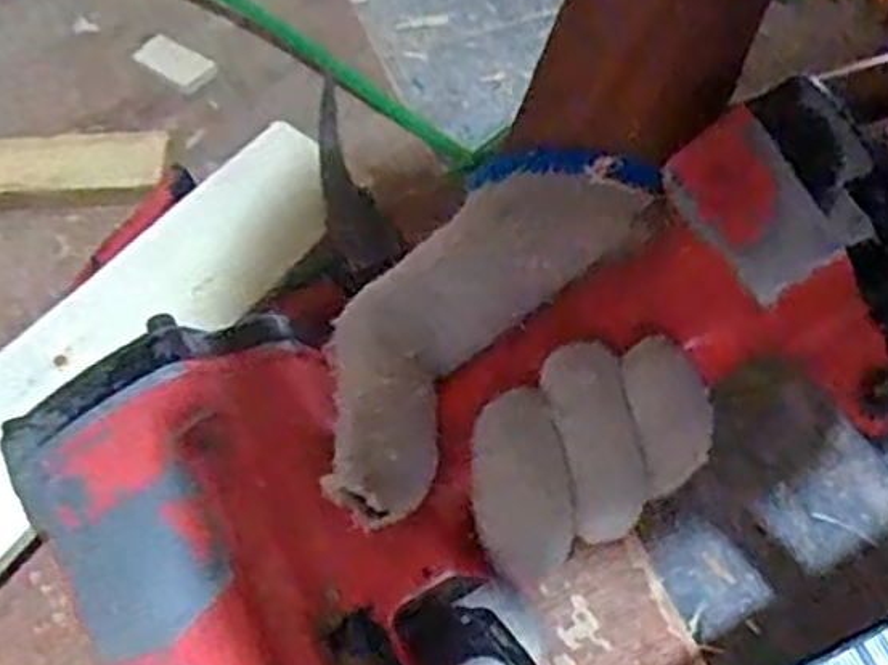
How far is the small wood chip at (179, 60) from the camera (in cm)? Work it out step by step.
Edge pixels: (144, 42), (208, 83)
Physical size ≈ 4.4 cm
Size in the image = √((208 - 144)² + (83 - 42)²) = 76 px
Focal length ≈ 980 px
Depth = focal length × physical size / size in the image = 980 × 4.4 / 76 = 56.7 cm
